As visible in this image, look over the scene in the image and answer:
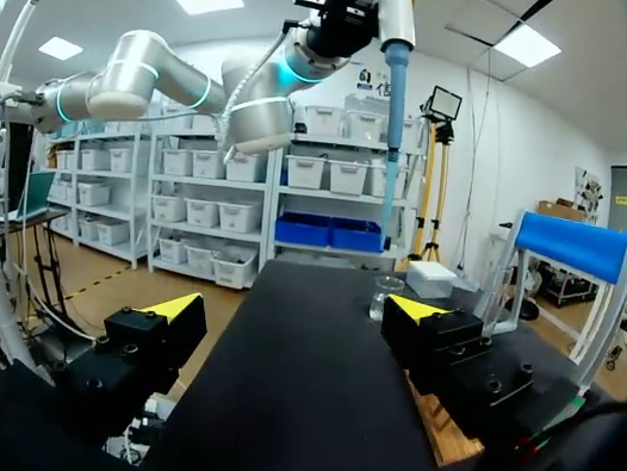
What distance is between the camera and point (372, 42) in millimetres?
2056

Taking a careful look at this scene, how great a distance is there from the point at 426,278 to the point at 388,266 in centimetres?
186.0

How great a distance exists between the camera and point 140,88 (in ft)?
1.054

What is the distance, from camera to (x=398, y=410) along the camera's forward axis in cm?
25.9

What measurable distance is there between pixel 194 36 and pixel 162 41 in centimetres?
268.3

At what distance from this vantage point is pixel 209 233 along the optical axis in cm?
200.4

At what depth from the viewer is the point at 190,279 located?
213.4 centimetres

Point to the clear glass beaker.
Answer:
(378, 304)

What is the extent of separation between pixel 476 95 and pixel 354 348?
304.4cm

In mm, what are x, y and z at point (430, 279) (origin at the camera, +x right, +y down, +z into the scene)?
(308, 121, 605)

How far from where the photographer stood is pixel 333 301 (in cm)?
58.2

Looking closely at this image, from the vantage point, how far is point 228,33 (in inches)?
78.56

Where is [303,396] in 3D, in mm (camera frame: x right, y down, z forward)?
(-9, 215, 284)

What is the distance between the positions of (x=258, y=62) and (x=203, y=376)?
1.460ft

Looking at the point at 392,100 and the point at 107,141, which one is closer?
the point at 392,100

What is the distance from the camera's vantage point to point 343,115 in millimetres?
1759

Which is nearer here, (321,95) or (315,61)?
(315,61)

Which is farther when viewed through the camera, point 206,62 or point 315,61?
point 206,62
